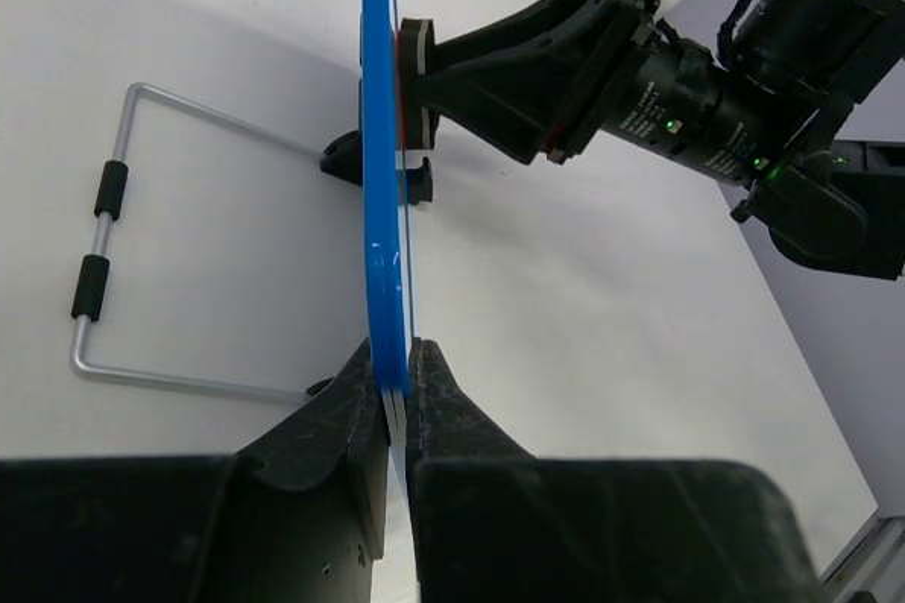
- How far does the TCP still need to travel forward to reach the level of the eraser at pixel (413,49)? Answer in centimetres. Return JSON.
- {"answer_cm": 21.4}
